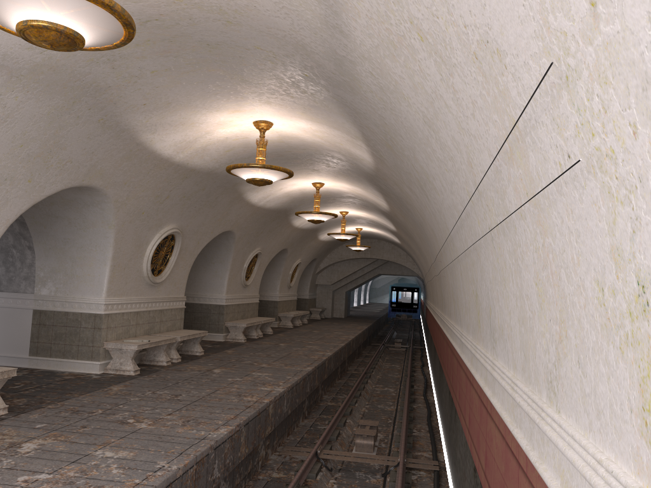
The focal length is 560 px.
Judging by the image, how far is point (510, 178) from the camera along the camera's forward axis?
2235 mm

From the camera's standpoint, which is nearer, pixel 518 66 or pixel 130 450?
pixel 518 66

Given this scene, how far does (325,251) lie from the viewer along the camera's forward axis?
26388 mm

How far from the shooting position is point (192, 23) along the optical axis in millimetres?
5271

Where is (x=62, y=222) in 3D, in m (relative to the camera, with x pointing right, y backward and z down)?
(-4.27, -9.15, -0.36)

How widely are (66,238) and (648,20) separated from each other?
31.8ft

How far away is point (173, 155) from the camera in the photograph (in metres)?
8.85

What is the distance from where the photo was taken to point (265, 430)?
25.1 ft

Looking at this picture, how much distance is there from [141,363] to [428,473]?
218 inches

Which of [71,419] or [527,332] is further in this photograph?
[71,419]

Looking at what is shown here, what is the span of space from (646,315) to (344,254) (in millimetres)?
26341

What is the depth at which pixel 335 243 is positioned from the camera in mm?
26104

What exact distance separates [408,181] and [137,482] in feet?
15.0

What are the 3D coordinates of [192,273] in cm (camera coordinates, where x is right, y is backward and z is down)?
(-364, -1540, 81)

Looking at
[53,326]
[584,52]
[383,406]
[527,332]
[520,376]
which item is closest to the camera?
[584,52]

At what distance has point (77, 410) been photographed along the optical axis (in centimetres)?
668

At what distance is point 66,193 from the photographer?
27.8ft

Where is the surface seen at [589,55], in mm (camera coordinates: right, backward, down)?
(553, -1180, -394)

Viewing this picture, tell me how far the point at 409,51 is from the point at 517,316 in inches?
59.9

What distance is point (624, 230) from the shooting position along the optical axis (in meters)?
1.20

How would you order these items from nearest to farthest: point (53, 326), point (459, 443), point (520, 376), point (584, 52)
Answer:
point (584, 52) → point (520, 376) → point (459, 443) → point (53, 326)

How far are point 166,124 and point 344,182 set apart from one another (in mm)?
5382
